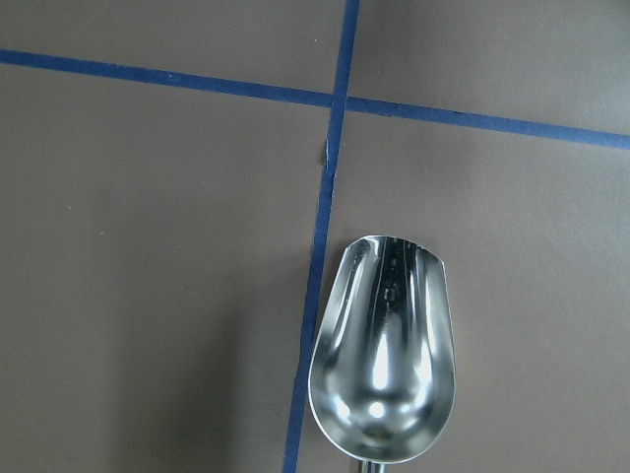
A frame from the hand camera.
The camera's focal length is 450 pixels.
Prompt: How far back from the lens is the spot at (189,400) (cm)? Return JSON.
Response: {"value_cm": 33.5}

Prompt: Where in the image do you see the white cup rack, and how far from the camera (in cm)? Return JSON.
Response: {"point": null, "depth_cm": null}

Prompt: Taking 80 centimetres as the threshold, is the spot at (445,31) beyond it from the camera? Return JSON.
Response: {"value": false}

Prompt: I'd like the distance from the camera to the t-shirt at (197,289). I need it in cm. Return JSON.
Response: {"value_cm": null}

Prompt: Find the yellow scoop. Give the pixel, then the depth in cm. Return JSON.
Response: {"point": null, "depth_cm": null}

